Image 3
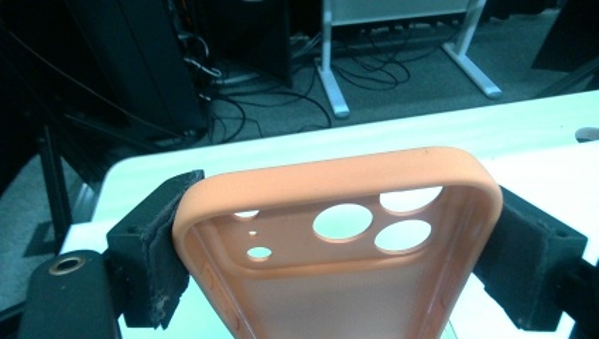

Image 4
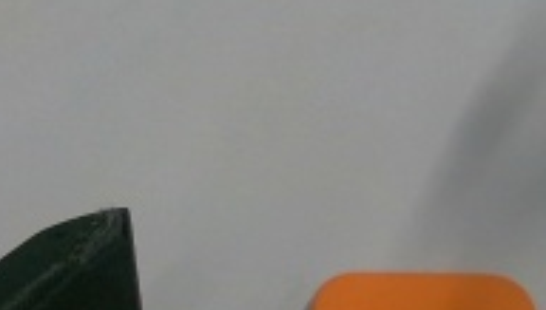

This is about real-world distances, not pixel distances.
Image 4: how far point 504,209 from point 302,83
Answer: 0.4 ft.
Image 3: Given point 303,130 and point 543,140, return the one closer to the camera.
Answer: Point 543,140.
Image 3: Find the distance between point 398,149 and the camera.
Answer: 1.1 ft.
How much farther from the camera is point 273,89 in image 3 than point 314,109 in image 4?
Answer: 4.1 ft.
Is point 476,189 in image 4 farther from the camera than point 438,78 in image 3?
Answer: Nope.
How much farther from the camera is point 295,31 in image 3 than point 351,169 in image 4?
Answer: 4.9 ft.
